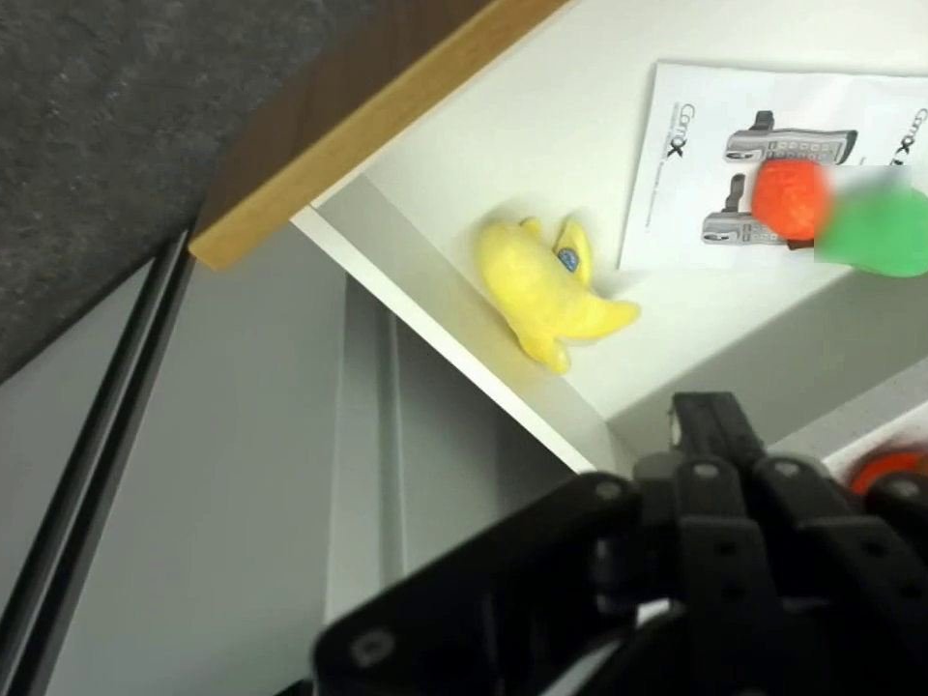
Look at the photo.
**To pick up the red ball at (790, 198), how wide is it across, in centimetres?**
5.4 centimetres.

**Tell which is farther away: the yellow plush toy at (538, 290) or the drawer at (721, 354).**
The drawer.

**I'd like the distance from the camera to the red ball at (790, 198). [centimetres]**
48.6 centimetres.

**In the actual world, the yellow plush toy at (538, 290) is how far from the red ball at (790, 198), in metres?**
0.184 metres.

